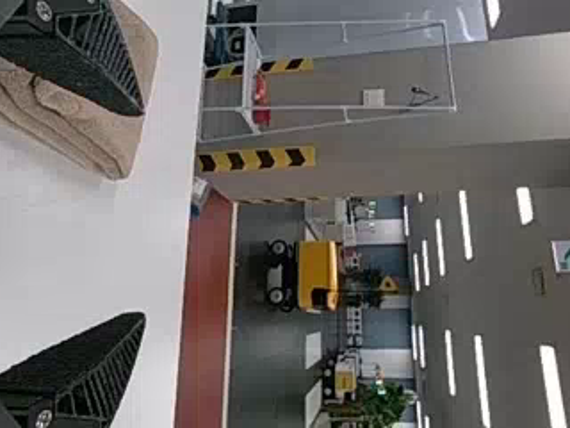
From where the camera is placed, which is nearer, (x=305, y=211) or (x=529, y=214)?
(x=529, y=214)

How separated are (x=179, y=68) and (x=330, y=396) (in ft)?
28.775

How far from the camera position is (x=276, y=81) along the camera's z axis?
98.90 inches

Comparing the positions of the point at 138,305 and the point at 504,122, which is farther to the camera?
the point at 504,122

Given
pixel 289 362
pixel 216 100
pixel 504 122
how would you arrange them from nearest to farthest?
1. pixel 504 122
2. pixel 216 100
3. pixel 289 362

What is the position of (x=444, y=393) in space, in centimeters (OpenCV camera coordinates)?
(360.9, 405.4, 858.7)

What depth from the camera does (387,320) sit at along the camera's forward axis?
544.47 inches

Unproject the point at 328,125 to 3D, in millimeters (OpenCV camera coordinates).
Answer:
(267, -535, 2340)

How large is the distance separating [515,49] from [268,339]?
3492 millimetres

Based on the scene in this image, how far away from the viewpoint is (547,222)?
338.8cm

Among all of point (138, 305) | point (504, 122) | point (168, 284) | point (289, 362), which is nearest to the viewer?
point (138, 305)

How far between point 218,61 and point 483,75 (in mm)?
1704

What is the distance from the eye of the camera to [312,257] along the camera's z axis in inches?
166.67

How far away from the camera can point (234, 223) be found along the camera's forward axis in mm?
3372

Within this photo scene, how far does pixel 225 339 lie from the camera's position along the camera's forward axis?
3.088m

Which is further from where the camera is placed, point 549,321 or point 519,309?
point 519,309

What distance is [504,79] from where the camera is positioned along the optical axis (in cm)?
216.2

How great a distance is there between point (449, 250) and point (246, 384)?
5505 millimetres

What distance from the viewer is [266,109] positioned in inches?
88.44

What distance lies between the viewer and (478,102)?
2.164 m

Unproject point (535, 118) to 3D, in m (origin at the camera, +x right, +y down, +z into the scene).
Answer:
(1.377, -0.524, 2.062)

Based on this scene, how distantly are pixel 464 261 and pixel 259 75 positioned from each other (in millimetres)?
5559

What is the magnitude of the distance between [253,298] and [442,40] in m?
2.724
